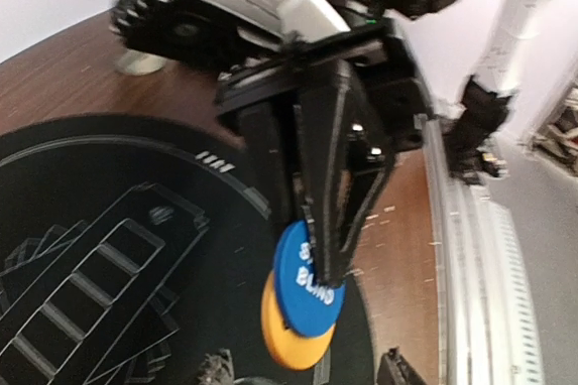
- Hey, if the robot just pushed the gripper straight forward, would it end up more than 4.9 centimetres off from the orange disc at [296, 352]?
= No
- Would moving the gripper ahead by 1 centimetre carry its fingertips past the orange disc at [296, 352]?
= No
